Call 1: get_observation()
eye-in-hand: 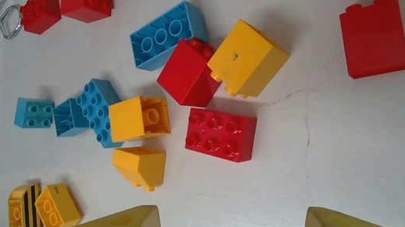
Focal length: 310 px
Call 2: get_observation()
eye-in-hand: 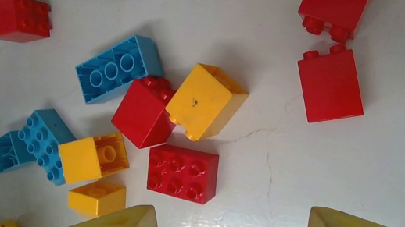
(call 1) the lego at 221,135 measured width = 3 cm.
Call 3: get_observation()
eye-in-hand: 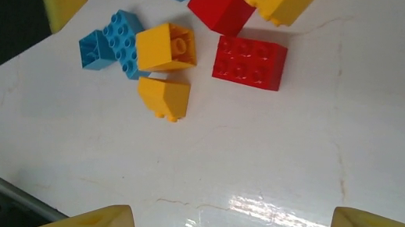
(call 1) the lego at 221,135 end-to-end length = 5 cm.
